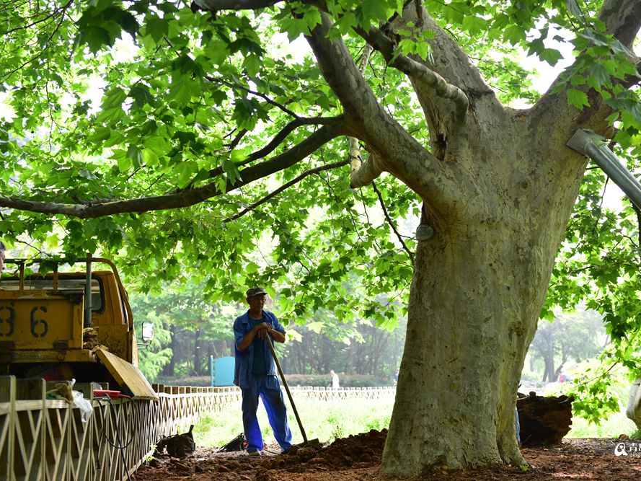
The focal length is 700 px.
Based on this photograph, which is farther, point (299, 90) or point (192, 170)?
point (299, 90)

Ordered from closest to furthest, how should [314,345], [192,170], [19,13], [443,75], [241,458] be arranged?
[192,170], [443,75], [241,458], [19,13], [314,345]

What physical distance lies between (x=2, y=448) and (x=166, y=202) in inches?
126

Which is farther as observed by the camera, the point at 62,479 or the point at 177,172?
the point at 177,172

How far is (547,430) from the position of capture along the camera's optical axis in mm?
9922

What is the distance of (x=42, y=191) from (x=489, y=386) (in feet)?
17.9

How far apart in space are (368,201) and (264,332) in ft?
9.90

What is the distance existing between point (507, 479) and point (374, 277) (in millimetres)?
6484

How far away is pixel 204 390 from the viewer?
2388cm

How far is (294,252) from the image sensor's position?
1005cm

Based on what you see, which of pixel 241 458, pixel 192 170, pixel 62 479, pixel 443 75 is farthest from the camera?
pixel 241 458

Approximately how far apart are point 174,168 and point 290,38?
160 cm

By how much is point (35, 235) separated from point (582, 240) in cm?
778

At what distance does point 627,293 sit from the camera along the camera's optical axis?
10391 millimetres

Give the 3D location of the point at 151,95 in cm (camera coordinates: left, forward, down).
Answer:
(110, 454, -94)

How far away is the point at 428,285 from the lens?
6.02 m

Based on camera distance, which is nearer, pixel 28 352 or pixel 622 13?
pixel 622 13

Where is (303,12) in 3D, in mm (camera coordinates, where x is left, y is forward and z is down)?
(107, 4338, -1418)

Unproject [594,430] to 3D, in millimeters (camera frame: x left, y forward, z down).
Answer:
(-5778, 14599, 3999)

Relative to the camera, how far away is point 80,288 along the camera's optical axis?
9.21m

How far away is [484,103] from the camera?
651 cm

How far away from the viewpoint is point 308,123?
5463mm

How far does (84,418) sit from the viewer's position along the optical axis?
201 inches
